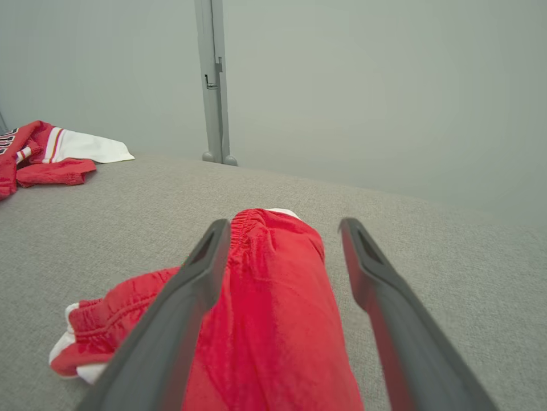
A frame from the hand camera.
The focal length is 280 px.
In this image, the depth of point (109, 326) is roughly 148 millimetres.
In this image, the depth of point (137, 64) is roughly 730 millimetres.
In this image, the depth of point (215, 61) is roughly 673 millimetres.
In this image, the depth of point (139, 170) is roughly 413 millimetres.
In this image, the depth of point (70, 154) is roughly 412 millimetres.
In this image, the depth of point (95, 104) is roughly 835 millimetres.
